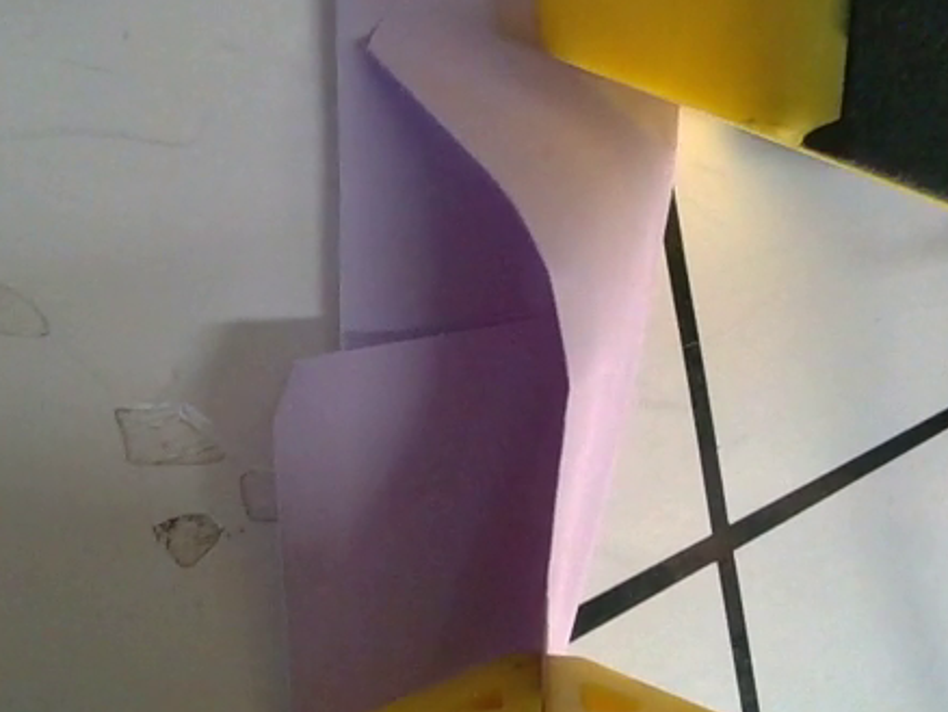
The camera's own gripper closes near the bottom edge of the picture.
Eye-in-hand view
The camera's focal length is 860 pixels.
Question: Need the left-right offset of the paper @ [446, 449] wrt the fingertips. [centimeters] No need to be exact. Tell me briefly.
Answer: Probably 1 centimetre to the left.

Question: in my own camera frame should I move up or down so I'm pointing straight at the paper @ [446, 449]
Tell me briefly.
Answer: In the picture, up.

